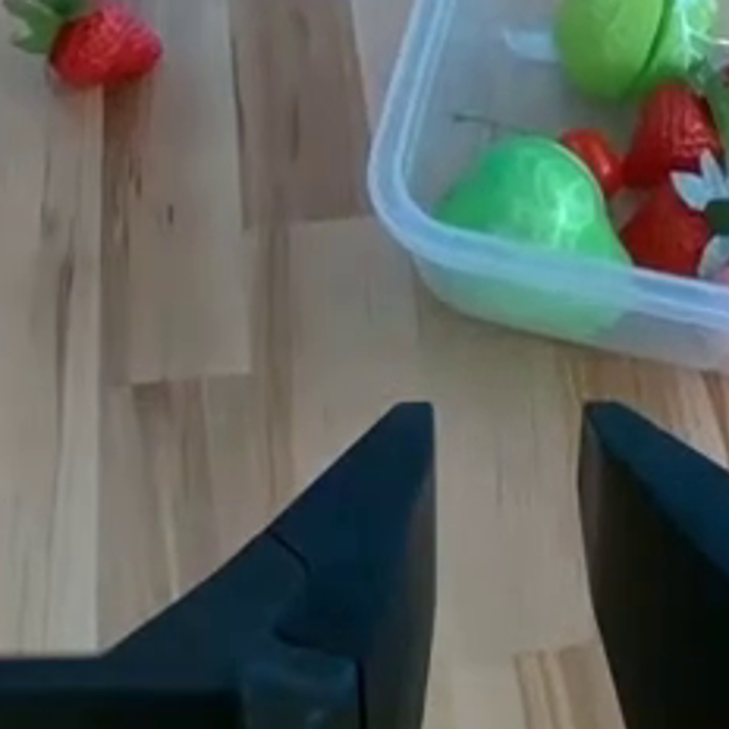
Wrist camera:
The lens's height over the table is 10.7in.
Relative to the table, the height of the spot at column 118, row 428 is 0.0in.
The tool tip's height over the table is 6.6in.
